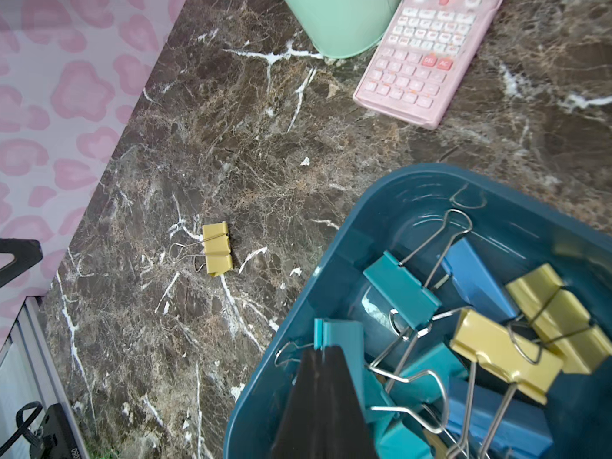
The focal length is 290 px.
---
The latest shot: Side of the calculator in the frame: right.
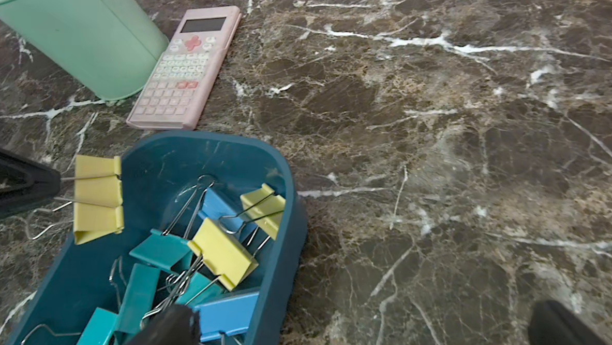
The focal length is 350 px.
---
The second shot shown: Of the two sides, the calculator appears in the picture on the left.
